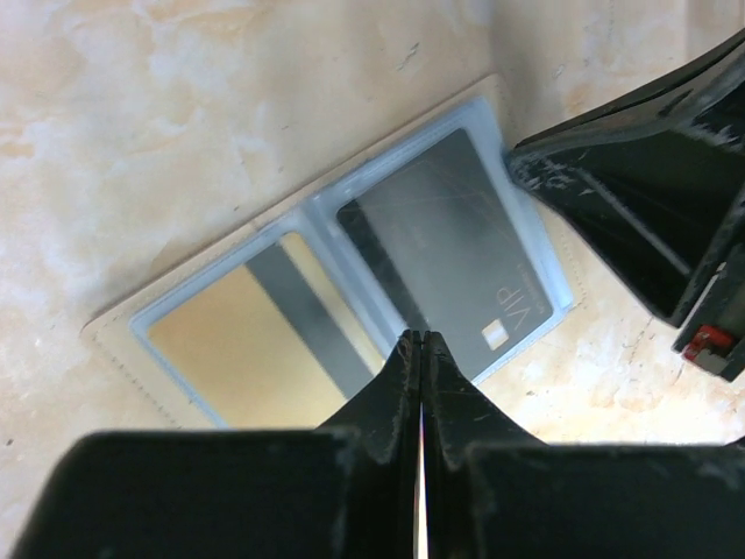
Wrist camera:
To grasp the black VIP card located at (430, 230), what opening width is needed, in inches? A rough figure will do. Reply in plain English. From the image, the width of the black VIP card located at (430, 230) is estimated at 2 inches.
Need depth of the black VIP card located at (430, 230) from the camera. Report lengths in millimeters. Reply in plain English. The range from the camera to the black VIP card located at (430, 230) is 177 millimeters.
